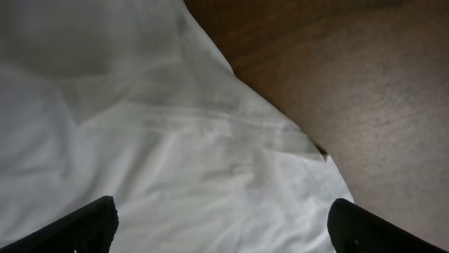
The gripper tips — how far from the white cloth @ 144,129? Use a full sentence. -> Measured at the fingertips, my distance to the white cloth @ 144,129 is 9.7 centimeters.
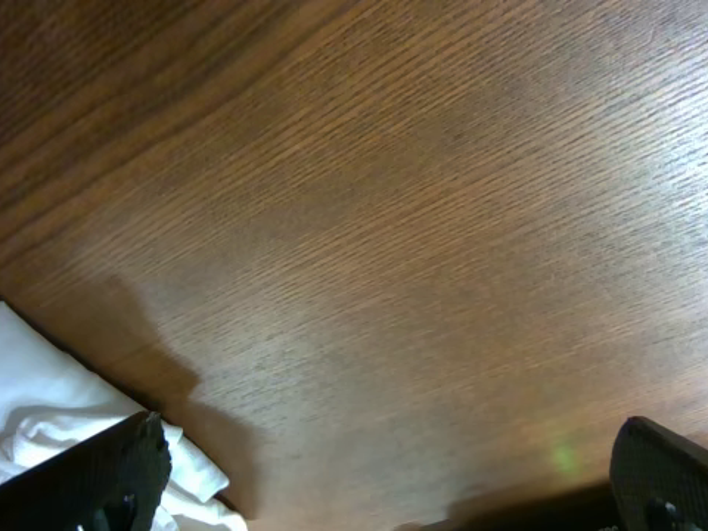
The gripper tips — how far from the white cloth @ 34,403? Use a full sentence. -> Measured at the fingertips, my distance to the white cloth @ 34,403 is 23.5 centimeters.
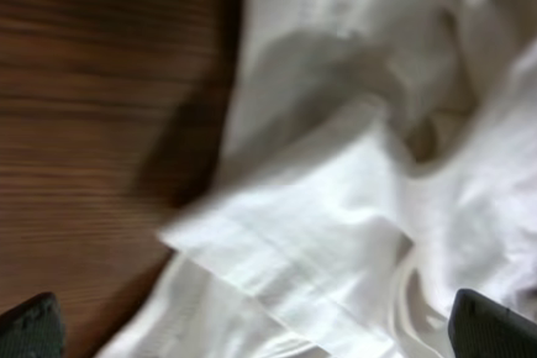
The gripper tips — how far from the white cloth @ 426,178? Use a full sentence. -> Measured at the fingertips, my distance to the white cloth @ 426,178 is 9.6 centimeters.
